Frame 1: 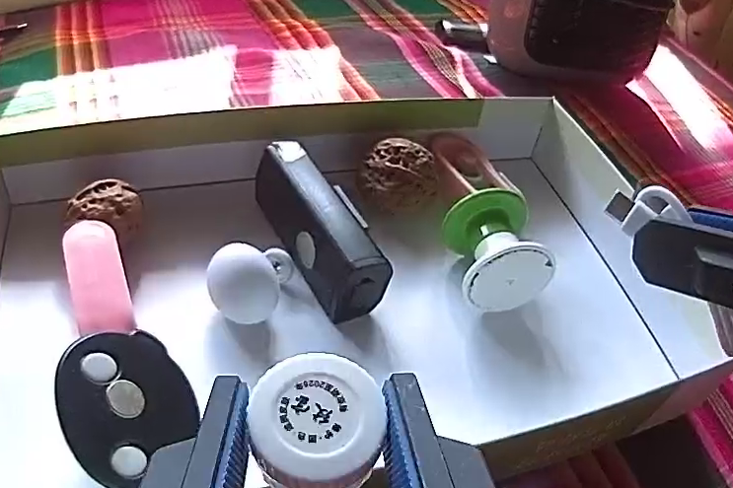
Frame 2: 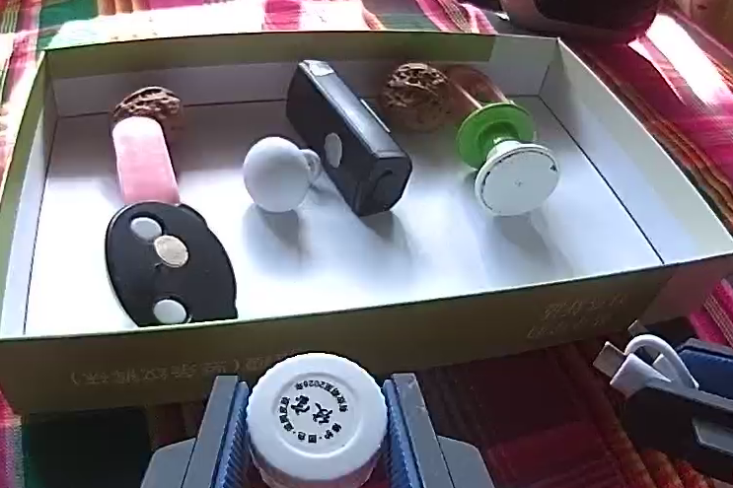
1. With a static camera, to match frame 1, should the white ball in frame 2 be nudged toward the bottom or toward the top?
toward the bottom
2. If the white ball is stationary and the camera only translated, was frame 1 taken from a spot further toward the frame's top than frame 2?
yes
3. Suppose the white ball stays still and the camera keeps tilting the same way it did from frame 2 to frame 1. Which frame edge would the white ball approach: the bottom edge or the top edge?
the bottom edge
